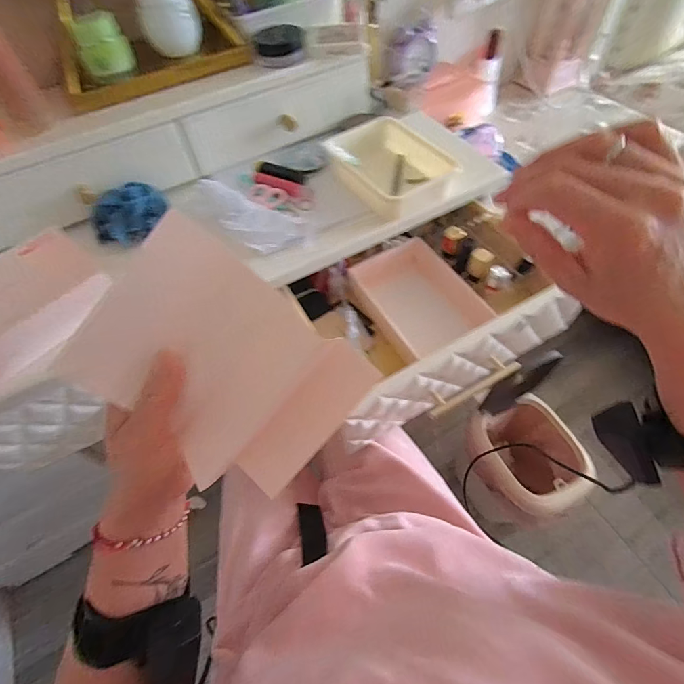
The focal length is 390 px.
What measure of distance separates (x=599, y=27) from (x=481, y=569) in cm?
114.4

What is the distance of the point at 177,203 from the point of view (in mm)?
544

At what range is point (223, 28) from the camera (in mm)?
522

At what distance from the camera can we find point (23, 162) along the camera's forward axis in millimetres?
494

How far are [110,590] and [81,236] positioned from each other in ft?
1.377

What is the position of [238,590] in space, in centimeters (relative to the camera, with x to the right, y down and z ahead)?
(-12.0, 28.6, 44.4)

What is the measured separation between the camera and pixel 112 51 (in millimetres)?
478

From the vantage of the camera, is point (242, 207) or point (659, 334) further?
point (242, 207)

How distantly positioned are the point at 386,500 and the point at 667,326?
36.7 cm

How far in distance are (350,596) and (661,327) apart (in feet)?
0.981

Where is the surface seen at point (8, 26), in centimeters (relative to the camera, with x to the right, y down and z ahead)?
(-36.8, -34.9, 42.6)

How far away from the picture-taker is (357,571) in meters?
0.342

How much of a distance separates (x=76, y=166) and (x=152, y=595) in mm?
540

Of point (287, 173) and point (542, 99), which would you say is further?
point (542, 99)

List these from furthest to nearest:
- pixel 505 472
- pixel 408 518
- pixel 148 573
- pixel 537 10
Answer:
pixel 537 10 > pixel 505 472 > pixel 408 518 > pixel 148 573

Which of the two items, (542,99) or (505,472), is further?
(542,99)

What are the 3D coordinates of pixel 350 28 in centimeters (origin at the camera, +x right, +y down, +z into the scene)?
(1.2, -45.1, 55.4)

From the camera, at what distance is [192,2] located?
49.6 cm

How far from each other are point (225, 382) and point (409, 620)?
215 mm

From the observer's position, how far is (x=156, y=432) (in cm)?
23.7

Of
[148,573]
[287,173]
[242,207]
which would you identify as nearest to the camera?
[148,573]

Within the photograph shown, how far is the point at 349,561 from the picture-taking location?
0.353 m

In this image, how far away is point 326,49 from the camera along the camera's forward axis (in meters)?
0.546
